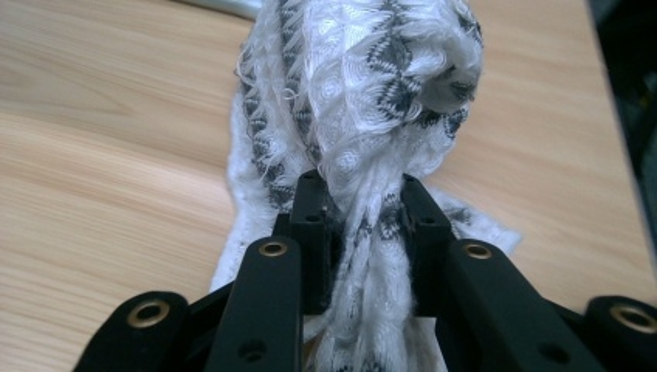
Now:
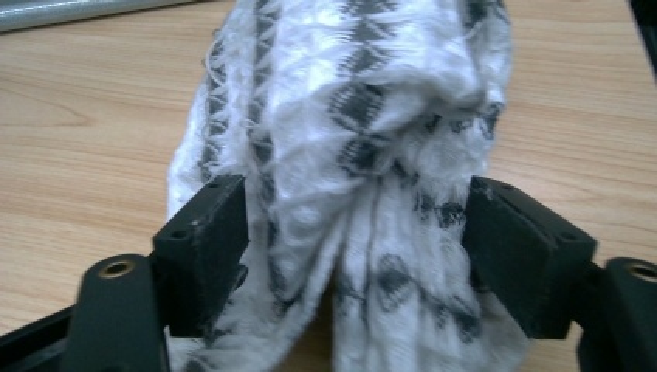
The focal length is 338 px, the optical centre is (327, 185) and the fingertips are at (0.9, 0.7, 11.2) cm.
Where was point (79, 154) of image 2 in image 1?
[116, 140]
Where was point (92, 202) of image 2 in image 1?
[125, 186]
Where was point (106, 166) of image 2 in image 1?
[137, 154]
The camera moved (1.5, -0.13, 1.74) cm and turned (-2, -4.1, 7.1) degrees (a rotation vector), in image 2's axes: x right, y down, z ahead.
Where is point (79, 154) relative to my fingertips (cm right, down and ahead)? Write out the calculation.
In image 1: (116, 140)
Lens distortion: small
With the camera's turn undone = (116, 140) rotated by (2, 4.1, -7.1) degrees = (143, 154)
Shift in x = 143 − 79 = 64 px
Pixels from centre = 143 − 327 = -184 px
Depth = (focal length × move right − pixels from centre × move ahead) ÷ shift = (338 × 1.5 − (-184) × 1.74) ÷ 64 = (507 − (-320.16)) ÷ 64 = 827.16 ÷ 64 = 12.9 cm
Right of the camera = (x − centre x) × depth ÷ focal length = (79 − 327) × 12.9 ÷ 338 = -9.5 cm
Down from the camera = (y − centre y) × depth ÷ focal length = (154 − 185) × 12.9 ÷ 338 = -1.2 cm
From the fingertips = (right, down, depth) − fingertips = (-9.5, -1.2, 12.9) − (0.9, 0.7, 11.2) = (-10.4, -1.9, 1.7) cm
Would the fingertips close on that exact spot? no
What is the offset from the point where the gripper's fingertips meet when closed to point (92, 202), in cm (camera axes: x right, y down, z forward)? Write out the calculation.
In image 1: (125, 186)
Lens distortion: small
With the camera's turn undone = (125, 186) rotated by (2, 4.1, -7.1) degrees = (157, 197)
Shift in x = 157 − 92 = 65 px
Pixels from centre = 157 − 327 = -170 px
Depth = (focal length × move right − pixels from centre × move ahead) ÷ shift = (338 × 1.5 − (-170) × 1.74) ÷ 65 = (507 − (-295.8)) ÷ 65 = 802.8 ÷ 65 = 12.4 cm
Right of the camera = (x − centre x) × depth ÷ focal length = (92 − 327) × 12.4 ÷ 338 = -8.6 cm
Down from the camera = (y − centre y) × depth ÷ focal length = (202 − 185) × 12.4 ÷ 338 = 0.6 cm
From the fingertips = (right, down, depth) − fingertips = (-8.6, 0.6, 12.4) − (0.9, 0.7, 11.2) = (-9.5, -0.1, 1.2) cm
Would the fingertips close on that exact spot? no
